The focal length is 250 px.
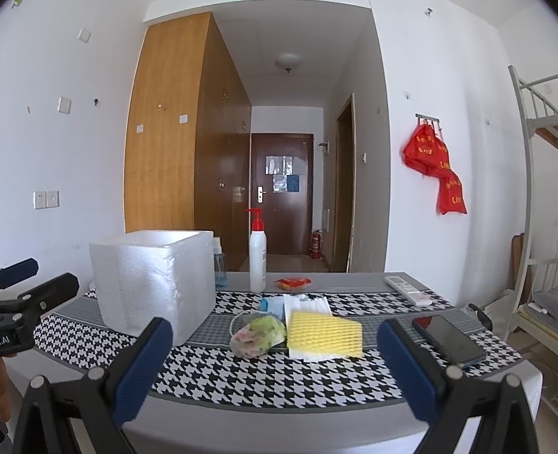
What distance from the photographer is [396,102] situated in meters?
1.367

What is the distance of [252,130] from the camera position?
3976 mm

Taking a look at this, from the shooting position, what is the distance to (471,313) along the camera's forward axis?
1.330 metres

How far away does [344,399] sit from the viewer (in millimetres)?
234

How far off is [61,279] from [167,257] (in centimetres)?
19.6

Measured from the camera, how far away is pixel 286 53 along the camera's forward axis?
2.234 metres

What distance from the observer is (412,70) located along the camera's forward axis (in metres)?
1.326

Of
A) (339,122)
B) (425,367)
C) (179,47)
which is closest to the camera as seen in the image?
(425,367)

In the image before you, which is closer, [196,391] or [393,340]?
[393,340]

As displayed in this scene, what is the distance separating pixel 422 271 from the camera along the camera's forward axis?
1.489 m

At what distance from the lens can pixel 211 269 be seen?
0.467 m

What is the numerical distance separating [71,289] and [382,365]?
1.239 feet

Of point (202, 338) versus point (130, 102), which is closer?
point (202, 338)

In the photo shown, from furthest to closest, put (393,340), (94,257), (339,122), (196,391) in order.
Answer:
(339,122) → (94,257) → (196,391) → (393,340)

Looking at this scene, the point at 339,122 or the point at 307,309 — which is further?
the point at 339,122

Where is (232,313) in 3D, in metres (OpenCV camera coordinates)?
(-0.092, 0.171, 0.467)

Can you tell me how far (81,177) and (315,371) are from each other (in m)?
1.553

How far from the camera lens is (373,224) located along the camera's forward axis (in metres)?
1.740

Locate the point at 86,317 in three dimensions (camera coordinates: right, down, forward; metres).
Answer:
(-0.405, 0.178, 0.375)

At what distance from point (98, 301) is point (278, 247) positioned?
151.84 inches

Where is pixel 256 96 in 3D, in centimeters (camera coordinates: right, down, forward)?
(-34.4, -205.1, 350.1)

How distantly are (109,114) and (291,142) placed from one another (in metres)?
3.091

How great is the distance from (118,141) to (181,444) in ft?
6.102
